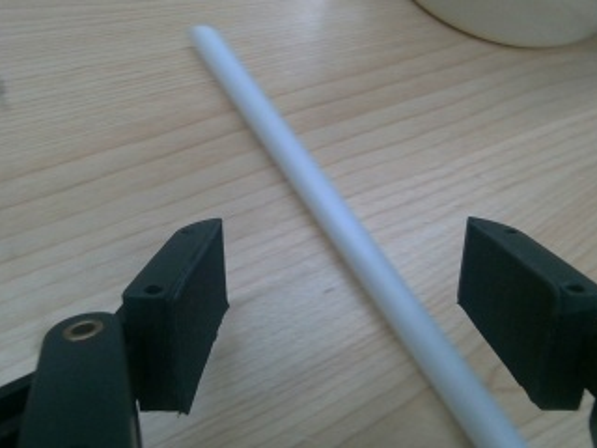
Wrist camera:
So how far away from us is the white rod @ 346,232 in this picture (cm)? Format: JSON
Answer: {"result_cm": 14.4}
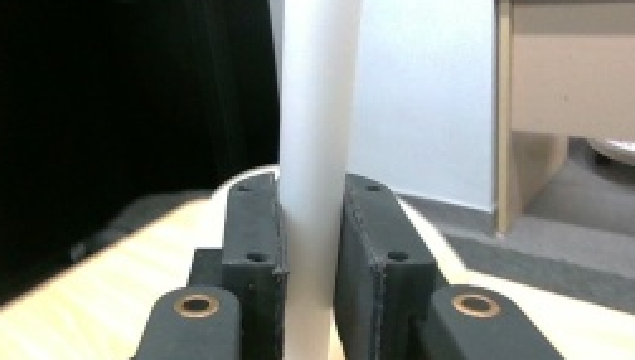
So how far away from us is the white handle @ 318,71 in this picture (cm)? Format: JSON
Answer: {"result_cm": 8.8}
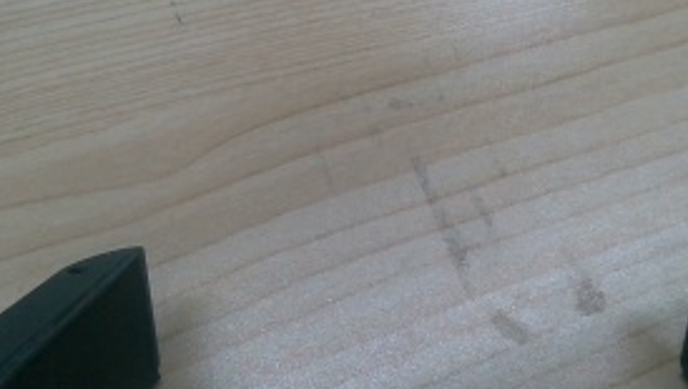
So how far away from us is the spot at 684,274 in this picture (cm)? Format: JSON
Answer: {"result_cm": 10.4}
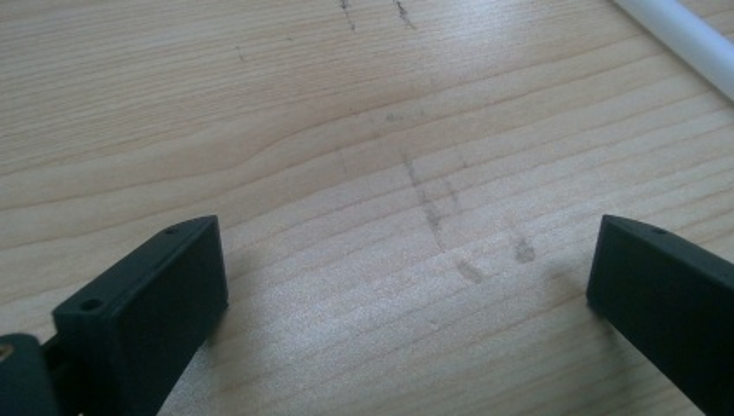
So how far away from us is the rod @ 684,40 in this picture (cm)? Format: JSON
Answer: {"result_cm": 13.2}
